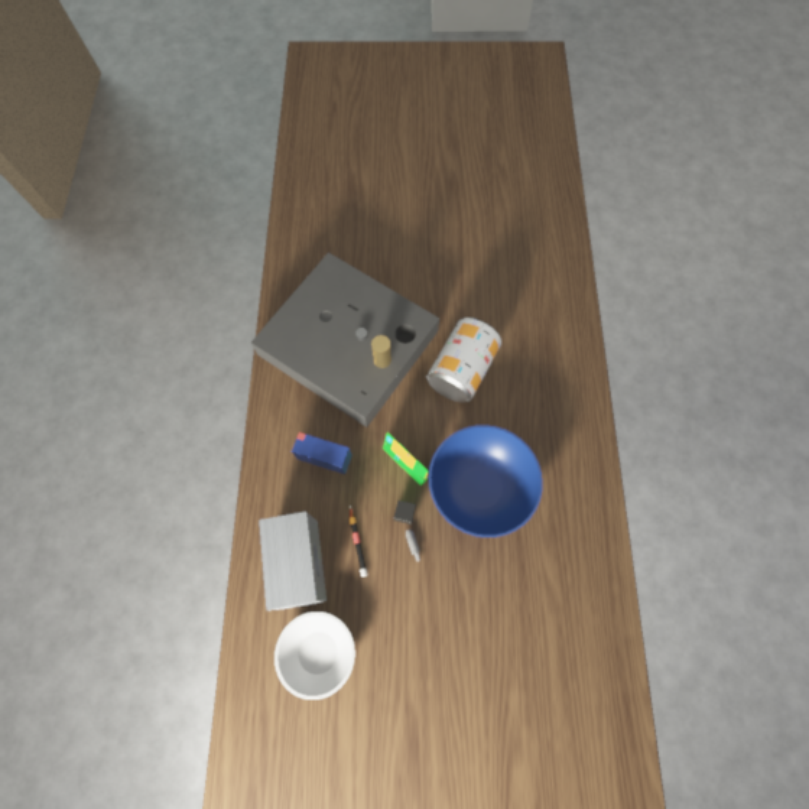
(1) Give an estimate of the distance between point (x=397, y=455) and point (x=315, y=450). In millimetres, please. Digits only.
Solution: 118
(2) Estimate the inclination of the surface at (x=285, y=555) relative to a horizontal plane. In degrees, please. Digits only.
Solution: 0
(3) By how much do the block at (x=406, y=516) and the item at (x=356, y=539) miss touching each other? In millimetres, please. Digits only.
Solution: 53
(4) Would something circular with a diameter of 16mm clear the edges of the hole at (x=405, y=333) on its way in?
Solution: Yes.
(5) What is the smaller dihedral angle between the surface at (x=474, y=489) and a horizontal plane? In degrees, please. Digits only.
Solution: 0
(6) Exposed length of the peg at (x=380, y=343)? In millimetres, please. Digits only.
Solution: 54
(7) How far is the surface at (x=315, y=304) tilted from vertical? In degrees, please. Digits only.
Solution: 89
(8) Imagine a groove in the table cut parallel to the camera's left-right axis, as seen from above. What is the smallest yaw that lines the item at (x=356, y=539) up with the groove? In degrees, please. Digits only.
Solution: 76
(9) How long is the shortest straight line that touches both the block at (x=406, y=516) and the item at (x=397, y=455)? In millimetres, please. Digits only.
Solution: 32
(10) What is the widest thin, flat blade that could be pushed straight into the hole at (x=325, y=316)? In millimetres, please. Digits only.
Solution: 20
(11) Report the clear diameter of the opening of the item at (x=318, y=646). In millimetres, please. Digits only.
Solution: 94
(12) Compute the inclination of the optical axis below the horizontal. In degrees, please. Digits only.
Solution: 70
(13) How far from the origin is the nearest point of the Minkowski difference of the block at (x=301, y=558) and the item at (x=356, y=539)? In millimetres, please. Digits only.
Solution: 46
